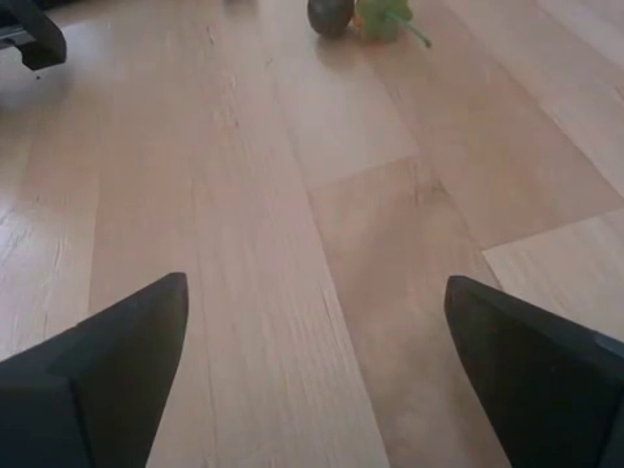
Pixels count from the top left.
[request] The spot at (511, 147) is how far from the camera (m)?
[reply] 0.159 m
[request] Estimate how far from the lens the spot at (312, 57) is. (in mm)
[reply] 215 mm
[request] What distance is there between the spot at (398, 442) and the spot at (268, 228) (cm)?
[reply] 8.4 cm
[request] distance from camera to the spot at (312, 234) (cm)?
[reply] 15.4 cm
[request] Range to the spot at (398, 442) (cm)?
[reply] 11.2 cm
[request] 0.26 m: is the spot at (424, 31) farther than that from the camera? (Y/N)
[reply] N
